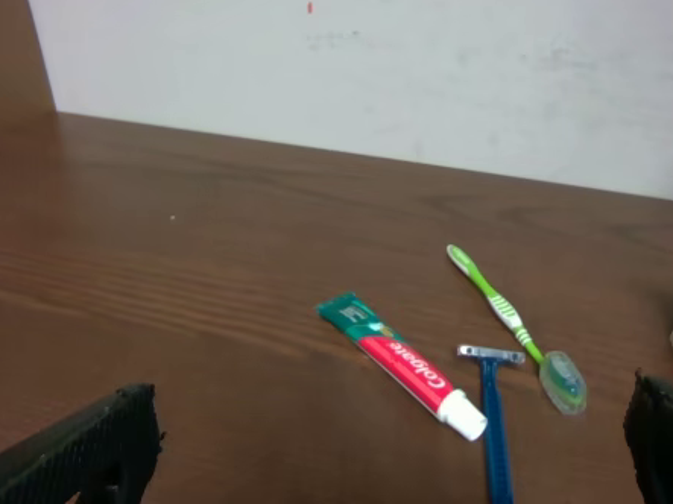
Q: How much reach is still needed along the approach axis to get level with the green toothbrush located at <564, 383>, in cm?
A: Approximately 16.5 cm
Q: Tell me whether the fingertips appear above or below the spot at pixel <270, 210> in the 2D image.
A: Below
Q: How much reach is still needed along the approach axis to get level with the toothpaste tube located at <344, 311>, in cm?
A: Approximately 22.1 cm
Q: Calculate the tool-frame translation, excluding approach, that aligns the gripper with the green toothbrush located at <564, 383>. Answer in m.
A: Right 0.114 m, then down 0.149 m
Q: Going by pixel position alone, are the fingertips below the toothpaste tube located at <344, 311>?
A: Yes
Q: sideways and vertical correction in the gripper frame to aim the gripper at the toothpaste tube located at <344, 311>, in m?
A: Left 0.029 m, then down 0.134 m
